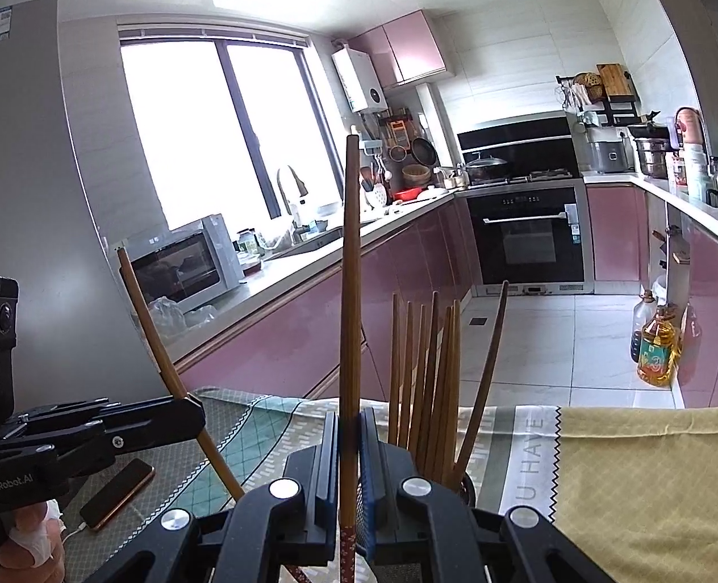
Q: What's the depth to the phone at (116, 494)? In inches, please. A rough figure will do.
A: 14 in.
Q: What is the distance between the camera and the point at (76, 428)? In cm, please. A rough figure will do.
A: 10 cm.
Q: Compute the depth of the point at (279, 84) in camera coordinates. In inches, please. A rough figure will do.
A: 80 in.
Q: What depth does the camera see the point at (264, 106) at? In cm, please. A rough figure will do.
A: 190 cm.
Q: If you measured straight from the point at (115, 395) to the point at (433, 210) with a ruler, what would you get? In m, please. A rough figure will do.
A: 1.86 m.
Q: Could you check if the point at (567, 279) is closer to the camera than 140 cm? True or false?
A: False.
